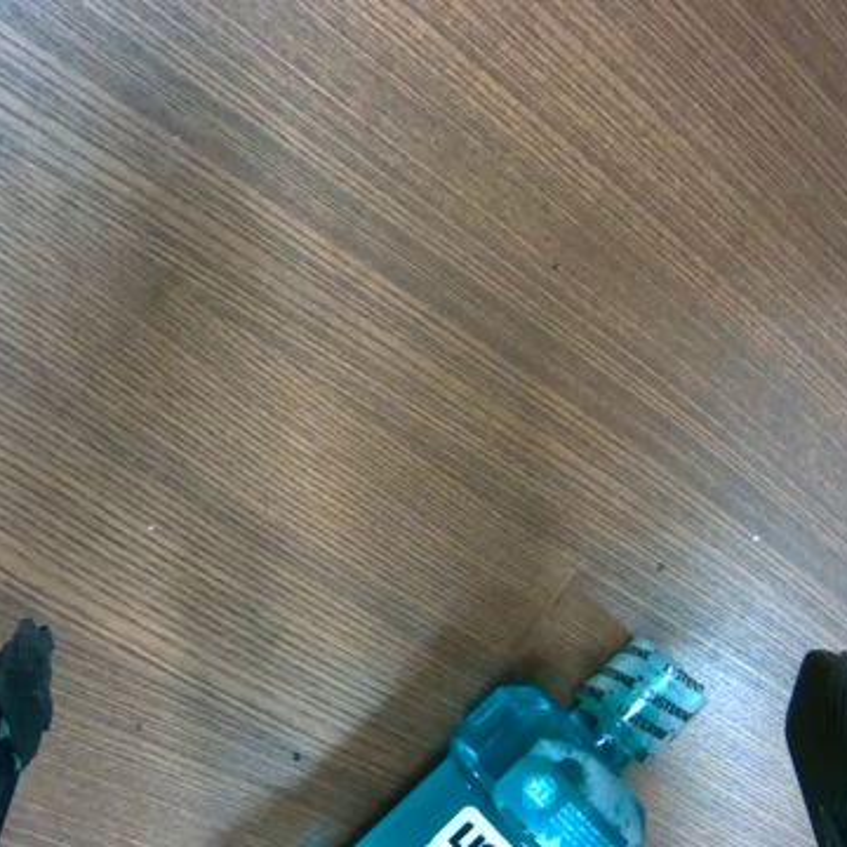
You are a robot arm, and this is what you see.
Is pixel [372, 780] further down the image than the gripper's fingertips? Yes.
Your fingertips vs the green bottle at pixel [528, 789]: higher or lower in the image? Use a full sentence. In the image, the fingertips appear higher than the green bottle at pixel [528, 789].
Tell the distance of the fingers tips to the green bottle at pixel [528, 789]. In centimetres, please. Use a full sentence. The distance from the fingertips to the green bottle at pixel [528, 789] is 16.8 centimeters.
